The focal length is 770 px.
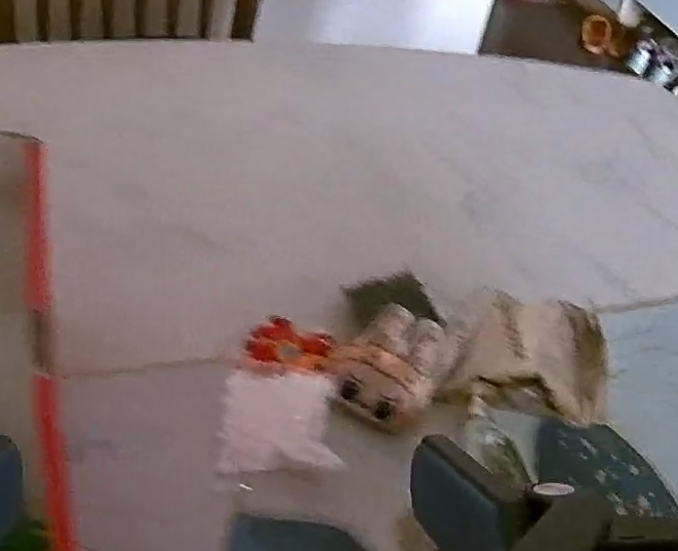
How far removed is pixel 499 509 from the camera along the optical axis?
0.357 ft

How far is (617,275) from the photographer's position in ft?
1.61

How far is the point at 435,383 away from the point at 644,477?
0.423ft

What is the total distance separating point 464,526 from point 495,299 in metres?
0.28

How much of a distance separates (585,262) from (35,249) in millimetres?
358

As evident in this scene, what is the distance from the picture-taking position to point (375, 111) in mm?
554

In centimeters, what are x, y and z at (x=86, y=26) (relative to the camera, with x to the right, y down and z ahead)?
(-39.1, -39.7, 112.4)

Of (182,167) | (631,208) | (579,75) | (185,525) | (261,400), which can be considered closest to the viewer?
(185,525)

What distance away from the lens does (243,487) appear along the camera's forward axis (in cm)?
32.7

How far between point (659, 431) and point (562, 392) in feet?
0.31

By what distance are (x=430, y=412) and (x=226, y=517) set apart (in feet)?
0.38

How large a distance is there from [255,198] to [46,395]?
26.0cm

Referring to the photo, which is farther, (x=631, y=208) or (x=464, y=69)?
(x=464, y=69)

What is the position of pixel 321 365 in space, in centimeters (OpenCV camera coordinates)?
(-0.8, 4.3, 36.5)

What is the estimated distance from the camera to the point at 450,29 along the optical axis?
4.893 ft

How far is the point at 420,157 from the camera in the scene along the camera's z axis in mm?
527

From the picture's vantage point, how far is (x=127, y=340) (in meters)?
0.37

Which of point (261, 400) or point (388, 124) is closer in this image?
point (261, 400)

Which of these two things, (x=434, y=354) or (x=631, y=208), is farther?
(x=631, y=208)

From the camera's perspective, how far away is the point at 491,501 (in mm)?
111

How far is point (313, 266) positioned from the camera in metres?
0.43

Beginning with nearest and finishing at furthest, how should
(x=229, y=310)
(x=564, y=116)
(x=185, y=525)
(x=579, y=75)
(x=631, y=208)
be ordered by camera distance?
(x=185, y=525), (x=229, y=310), (x=631, y=208), (x=564, y=116), (x=579, y=75)

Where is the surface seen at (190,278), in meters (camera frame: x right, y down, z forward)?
(-0.079, 0.002, 0.405)
